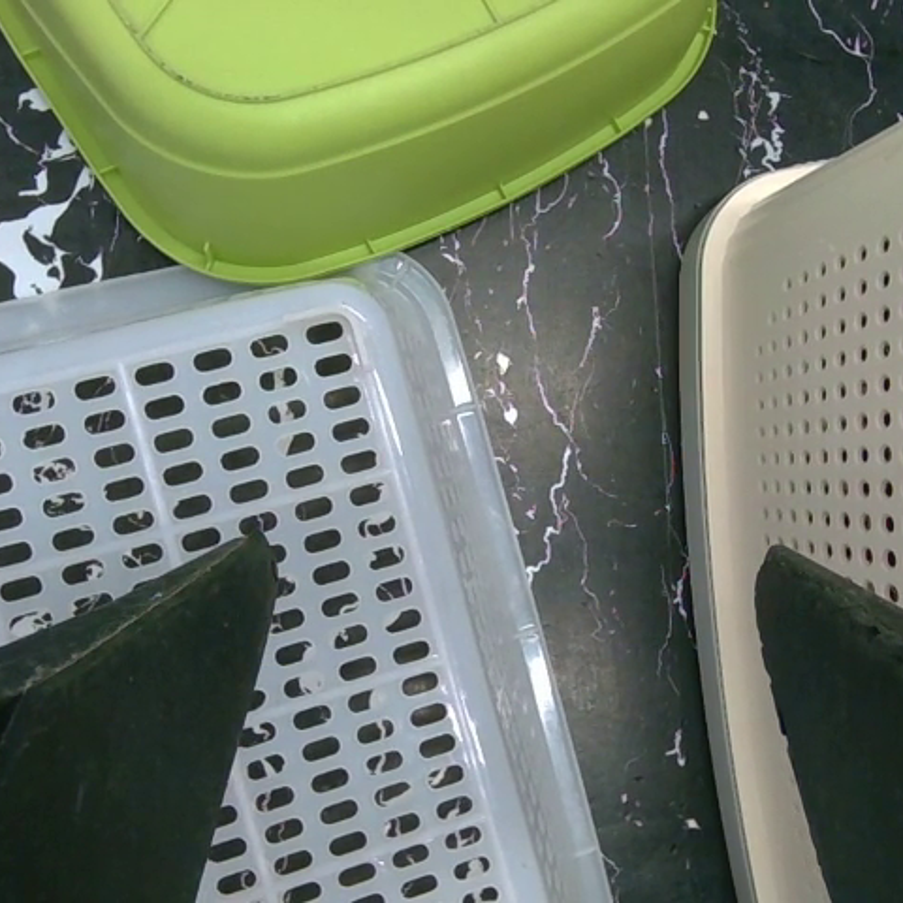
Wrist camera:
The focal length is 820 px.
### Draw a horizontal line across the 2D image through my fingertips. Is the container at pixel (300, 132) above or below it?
above

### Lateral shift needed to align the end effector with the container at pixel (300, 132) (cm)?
left by 6.8

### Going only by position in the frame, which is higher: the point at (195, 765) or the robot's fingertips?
the robot's fingertips

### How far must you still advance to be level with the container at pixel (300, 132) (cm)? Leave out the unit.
15.7

